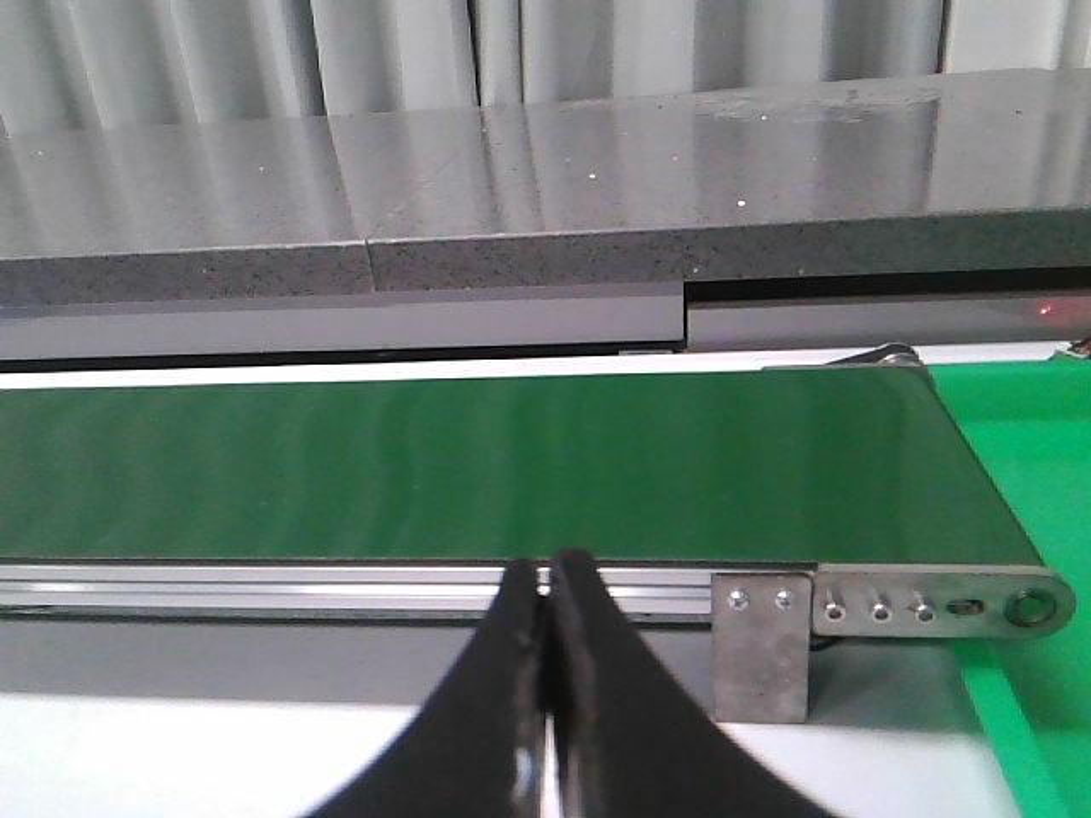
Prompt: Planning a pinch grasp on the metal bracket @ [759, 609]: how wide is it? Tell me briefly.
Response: It measures about 33 mm.

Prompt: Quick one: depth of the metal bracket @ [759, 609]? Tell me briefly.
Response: Maybe 292 mm.

